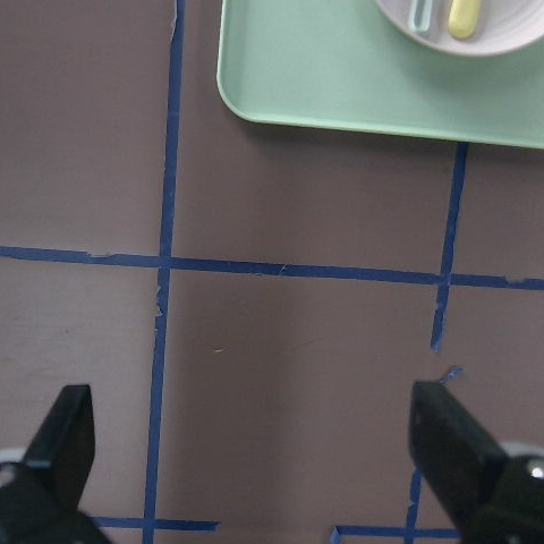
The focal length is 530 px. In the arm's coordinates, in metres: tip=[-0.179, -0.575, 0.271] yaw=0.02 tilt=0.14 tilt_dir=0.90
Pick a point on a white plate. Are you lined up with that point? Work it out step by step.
White plate: at (511, 23)
Where the gripper would land: (203, 284)
Offset right in the picture ~ 0.244 m
Offset up in the picture ~ 0.204 m
Picture right, in the arm's axes = (cos(yaw), sin(yaw)) = (cos(0.02), sin(0.02)) = (1.000, 0.020)
Picture up, in the arm's axes = (-sin(yaw), cos(yaw)) = (-0.020, 1.000)
Move = offset right * picture right + offset up * picture up = 0.244 * (1.000, 0.020) + 0.204 * (-0.020, 1.000) = (0.240, 0.209) m
Goal = tip + move = (-0.179, -0.575) + (0.240, 0.209) = (0.061, -0.366) m
Distance to move = sqrt(0.240**2 + 0.209**2) = 0.318 m
Lined up (within 0.02 m)? 0.318 >= 0.02, so no
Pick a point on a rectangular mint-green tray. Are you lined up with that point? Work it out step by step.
Rectangular mint-green tray: at (307, 62)
Where the gripper would land: (203, 284)
Offset right in the picture ~ 0.085 m
Offset up in the picture ~ 0.175 m
Picture right, in the arm's axes = (cos(yaw), sin(yaw)) = (cos(0.02), sin(0.02)) = (1.000, 0.020)
Picture up, in the arm's axes = (-sin(yaw), cos(yaw)) = (-0.020, 1.000)
Move = offset right * picture right + offset up * picture up = 0.085 * (1.000, 0.020) + 0.175 * (-0.020, 1.000) = (0.082, 0.177) m
Goal = tip + move = (-0.179, -0.575) + (0.082, 0.177) = (-0.097, -0.398) m
Distance to move = sqrt(0.082**2 + 0.177**2) = 0.195 m
Lined up (within 0.02 m)? 0.195 >= 0.02, so no
